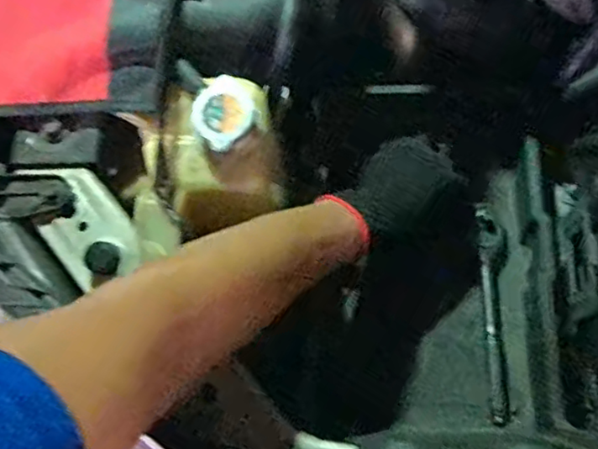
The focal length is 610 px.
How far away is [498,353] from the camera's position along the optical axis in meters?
0.544

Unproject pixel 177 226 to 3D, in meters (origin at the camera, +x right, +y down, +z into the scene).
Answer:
(-0.087, 0.001, 0.448)

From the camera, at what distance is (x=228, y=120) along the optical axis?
0.436 meters

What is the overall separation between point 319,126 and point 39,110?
288mm

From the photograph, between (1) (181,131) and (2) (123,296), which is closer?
(2) (123,296)

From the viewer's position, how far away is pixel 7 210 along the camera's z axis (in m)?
0.471

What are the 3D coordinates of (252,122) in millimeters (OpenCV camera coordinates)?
(-33, -73, 440)

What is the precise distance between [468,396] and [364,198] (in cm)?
19.8

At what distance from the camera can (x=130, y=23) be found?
18.00 inches

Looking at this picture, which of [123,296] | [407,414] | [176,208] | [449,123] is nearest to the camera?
[123,296]

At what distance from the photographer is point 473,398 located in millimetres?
535

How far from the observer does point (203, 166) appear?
461 mm

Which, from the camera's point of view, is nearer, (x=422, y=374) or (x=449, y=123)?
(x=422, y=374)

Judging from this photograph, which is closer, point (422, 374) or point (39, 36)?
point (39, 36)

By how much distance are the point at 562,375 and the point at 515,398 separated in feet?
0.197

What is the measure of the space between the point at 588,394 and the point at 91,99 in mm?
442

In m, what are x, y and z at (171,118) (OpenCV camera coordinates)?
(-0.095, -0.079, 0.462)

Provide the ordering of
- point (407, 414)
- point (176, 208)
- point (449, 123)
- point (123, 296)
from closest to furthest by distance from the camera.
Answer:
point (123, 296)
point (176, 208)
point (407, 414)
point (449, 123)

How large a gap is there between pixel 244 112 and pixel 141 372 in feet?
0.692

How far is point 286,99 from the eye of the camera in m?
0.571

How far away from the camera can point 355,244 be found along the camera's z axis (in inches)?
18.85

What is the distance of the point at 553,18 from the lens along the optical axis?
0.562m

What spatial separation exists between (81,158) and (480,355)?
1.229ft
